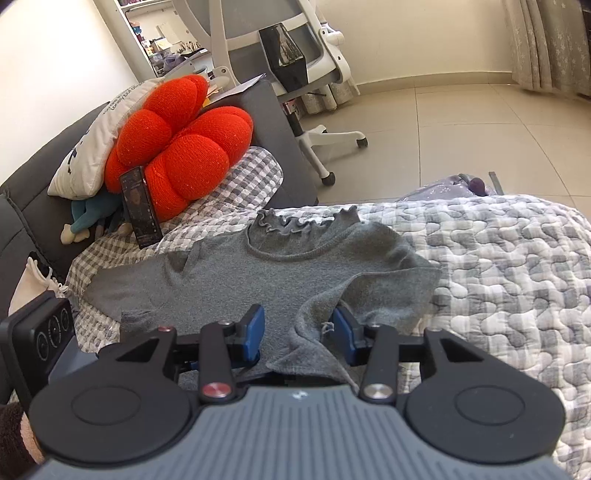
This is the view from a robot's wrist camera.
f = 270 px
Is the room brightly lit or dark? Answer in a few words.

Brightly lit

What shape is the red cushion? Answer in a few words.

Like a flower with rounded petals

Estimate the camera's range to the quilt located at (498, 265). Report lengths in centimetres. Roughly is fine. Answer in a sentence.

The distance from the camera to the quilt located at (498, 265) comes out to 19 centimetres.

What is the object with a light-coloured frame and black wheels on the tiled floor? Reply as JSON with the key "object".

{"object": "office chair"}

